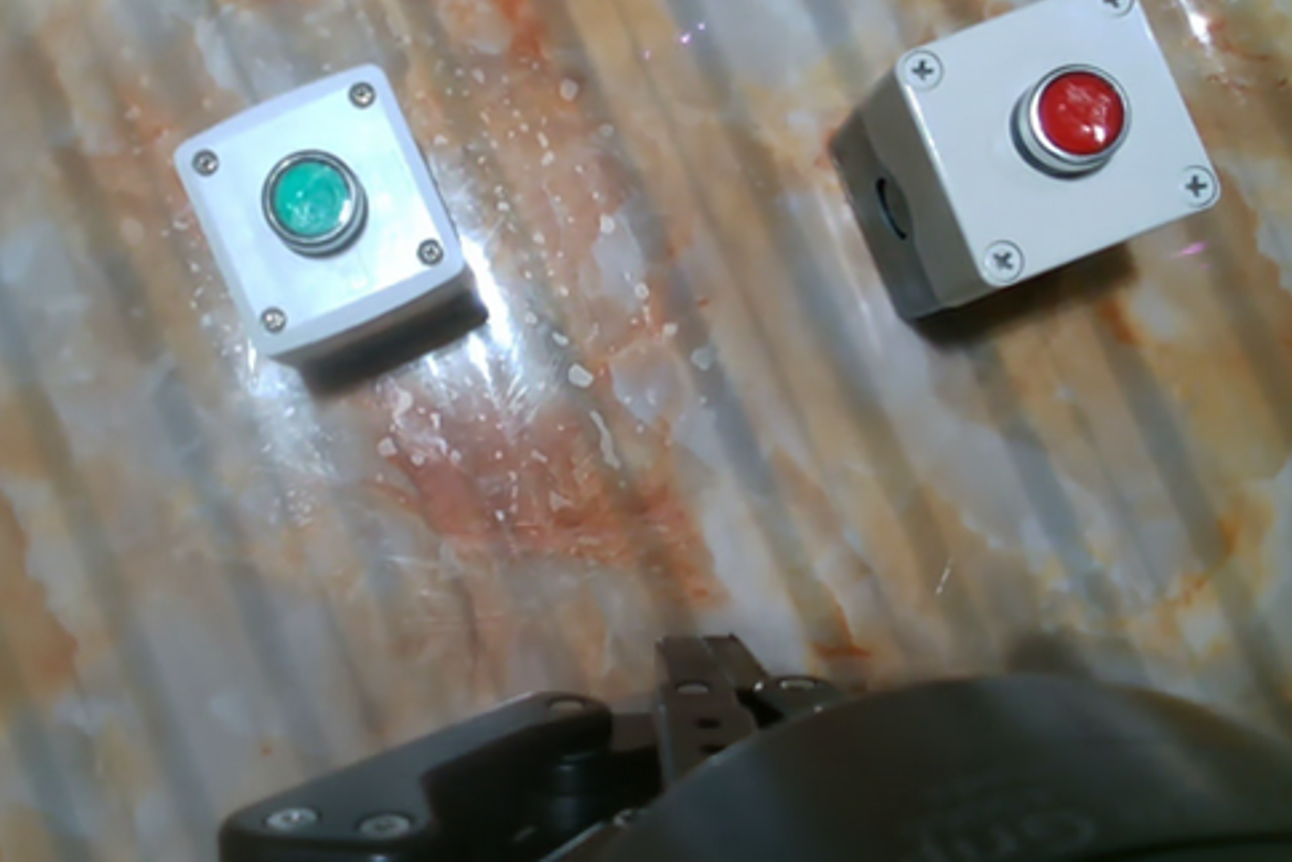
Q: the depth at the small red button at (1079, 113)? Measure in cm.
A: about 33.6 cm
